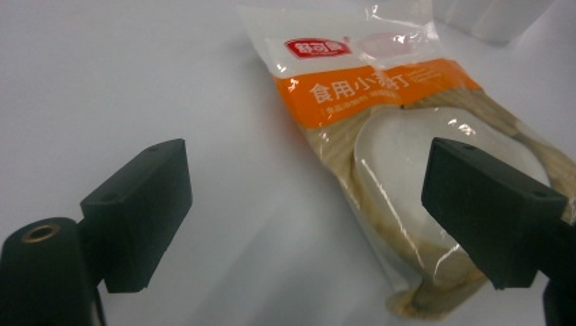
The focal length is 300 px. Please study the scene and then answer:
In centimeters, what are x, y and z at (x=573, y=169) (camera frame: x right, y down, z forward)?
(16.7, 0.3, 17.2)

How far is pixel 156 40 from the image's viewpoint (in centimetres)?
21.0

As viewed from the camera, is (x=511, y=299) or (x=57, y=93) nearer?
(x=511, y=299)

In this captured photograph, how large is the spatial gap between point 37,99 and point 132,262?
15.6cm

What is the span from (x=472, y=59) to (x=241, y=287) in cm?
25.1

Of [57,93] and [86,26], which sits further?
[86,26]

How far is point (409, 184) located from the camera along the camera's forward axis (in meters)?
0.134

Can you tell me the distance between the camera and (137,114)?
0.553 ft

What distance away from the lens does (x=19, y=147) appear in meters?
0.148

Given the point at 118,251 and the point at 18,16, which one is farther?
the point at 18,16

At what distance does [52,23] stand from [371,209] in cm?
24.9

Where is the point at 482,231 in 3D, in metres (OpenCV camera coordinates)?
(0.051, 0.018, 0.076)

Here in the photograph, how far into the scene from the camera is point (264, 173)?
155mm

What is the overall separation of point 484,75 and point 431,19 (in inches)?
2.87

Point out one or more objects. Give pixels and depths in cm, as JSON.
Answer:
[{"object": "snack bag", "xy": [408, 156], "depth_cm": 14.9}]

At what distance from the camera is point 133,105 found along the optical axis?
0.172 m

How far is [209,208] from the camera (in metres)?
0.141

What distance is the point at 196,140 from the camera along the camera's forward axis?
16.2 centimetres
